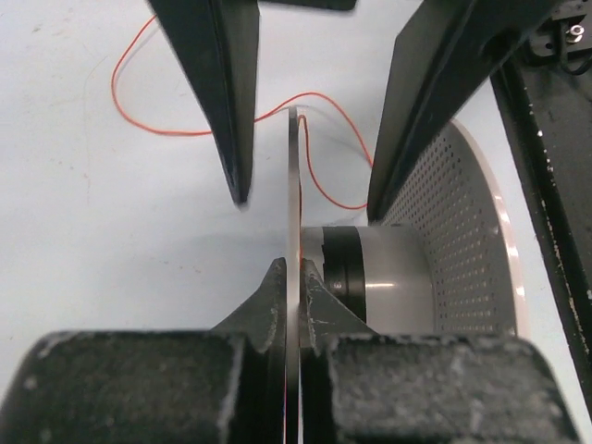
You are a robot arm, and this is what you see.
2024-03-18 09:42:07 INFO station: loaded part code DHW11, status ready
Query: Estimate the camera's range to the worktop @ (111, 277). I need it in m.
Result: 0.329 m
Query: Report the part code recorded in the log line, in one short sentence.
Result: The part code recorded is DHW11.
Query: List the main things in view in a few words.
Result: Dark gripper, thin red cord, perforated pale object, silvery cylinder, white surface
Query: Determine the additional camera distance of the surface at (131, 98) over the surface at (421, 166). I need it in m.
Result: 0.207 m
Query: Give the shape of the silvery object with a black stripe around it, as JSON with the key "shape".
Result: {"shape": "cylinder"}
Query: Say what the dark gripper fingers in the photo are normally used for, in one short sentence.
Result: They are normally used for grasping and holding objects.
